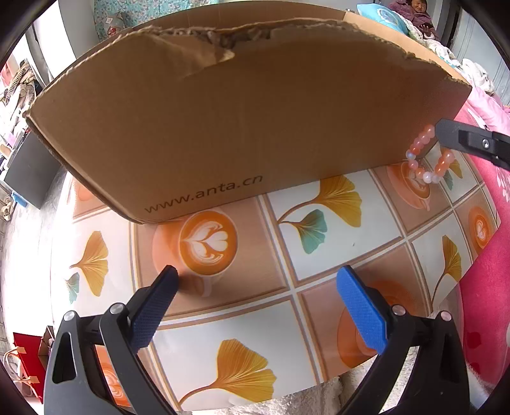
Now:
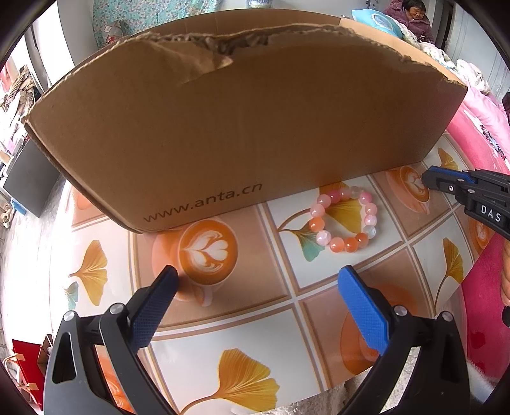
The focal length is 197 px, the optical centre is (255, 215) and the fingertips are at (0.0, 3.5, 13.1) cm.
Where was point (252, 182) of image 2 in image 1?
[252, 174]
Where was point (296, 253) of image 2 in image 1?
[296, 245]
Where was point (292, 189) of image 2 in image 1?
[292, 181]
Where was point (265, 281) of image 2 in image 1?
[264, 272]
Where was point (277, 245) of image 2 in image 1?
[277, 237]
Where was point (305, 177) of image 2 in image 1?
[306, 170]
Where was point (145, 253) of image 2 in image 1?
[146, 244]
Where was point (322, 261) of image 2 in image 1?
[321, 254]
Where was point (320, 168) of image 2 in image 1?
[321, 162]
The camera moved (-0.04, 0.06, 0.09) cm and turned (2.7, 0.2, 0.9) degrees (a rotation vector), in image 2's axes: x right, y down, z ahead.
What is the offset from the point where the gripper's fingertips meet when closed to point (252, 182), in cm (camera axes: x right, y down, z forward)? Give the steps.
Same point in image 1: (252, 174)
Lens distortion: small
Corrected for the turn = (252, 174) rotated by (-2.7, -0.2, -0.9) degrees = (251, 184)
Disparity in y = 184 − 182 = 2 px, too small to triangulate
Depth ≈ 11.1 cm
Right of the camera = (x − centre x) × depth / focal length = (252 − 255) × 11.1 / 197 = -0.2 cm
Down from the camera = (y − centre y) × depth / focal length = (182 − 215) × 11.1 / 197 = -1.9 cm
Offset = (right, down, depth) − fingertips = (-0.2, -1.9, 11.1) − (0.0, 3.5, 13.1) = (-0.2, -5.4, -2.0) cm
If I closed now, would that point be between the fingertips? no
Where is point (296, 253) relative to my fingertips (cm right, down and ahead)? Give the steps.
Same point in image 1: (296, 245)
Lens distortion: small
Corrected for the turn = (296, 245) rotated by (-2.7, -0.2, -0.9) degrees = (296, 254)
Disparity in y = 254 − 253 = 1 px, too small to triangulate
Depth ≈ 11.9 cm
Right of the camera ≈ 2.6 cm
Down from the camera ≈ 2.4 cm
Offset = (right, down, depth) − fingertips = (2.6, 2.4, 11.9) − (0.0, 3.5, 13.1) = (2.6, -1.1, -1.2) cm
If I closed now, would that point be between the fingertips? maybe
